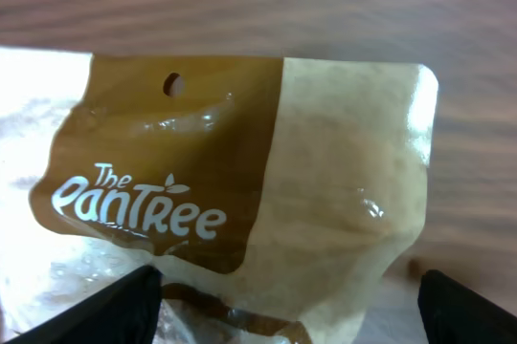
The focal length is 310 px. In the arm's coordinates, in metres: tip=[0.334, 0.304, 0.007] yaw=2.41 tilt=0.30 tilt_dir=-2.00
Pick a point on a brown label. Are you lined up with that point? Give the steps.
Brown label: pixel (149, 184)
Where the gripper would land: (294, 273)
Offset right in the picture ≈ -0.052 m
Offset up in the picture ≈ 0.028 m
Picture right, in the arm's axes = (cos(yaw), sin(yaw)) = (cos(2.41), sin(2.41)) = (-0.744, 0.668)
Picture up, in the arm's axes = (-sin(yaw), cos(yaw)) = (-0.668, -0.744)
Move = offset right × picture right + offset up × picture up = -0.052 × (-0.744, 0.668) + 0.028 × (-0.668, -0.744) = (0.020, -0.056) m
New position = tip + move = (0.334, 0.304) + (0.020, -0.056) = (0.354, 0.248) m
Distance to move = √(0.020² + (-0.056)²) = 0.059 m
Lined up (within 0.02 m)? 0.059 ≥ 0.02, so no
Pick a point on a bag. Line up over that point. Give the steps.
Bag: pixel (222, 168)
Where the gripper would land: (294, 273)
Offset right in the picture ≈ -0.026 m
Offset up in the picture ≈ 0.034 m
Picture right, in the arm's axes = (cos(yaw), sin(yaw)) = (cos(2.41), sin(2.41)) = (-0.744, 0.668)
Picture up, in the arm's axes = (-sin(yaw), cos(yaw)) = (-0.668, -0.744)
Move = offset right × picture right + offset up × picture up = -0.026 × (-0.744, 0.668) + 0.034 × (-0.668, -0.744) = (-0.003, -0.043) m
New position = tip + move = (0.334, 0.304) + (-0.003, -0.043) = (0.331, 0.261) m
Distance to move = √((-0.003)² + (-0.043)²) = 0.043 m
Lined up before the move (within 0.02 m)? 0.043 ≥ 0.02, so no
